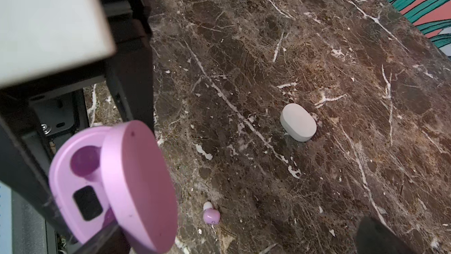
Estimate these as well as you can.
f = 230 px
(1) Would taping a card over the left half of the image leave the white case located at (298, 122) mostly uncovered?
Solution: Yes.
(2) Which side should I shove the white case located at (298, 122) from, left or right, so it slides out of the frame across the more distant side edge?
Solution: Right.
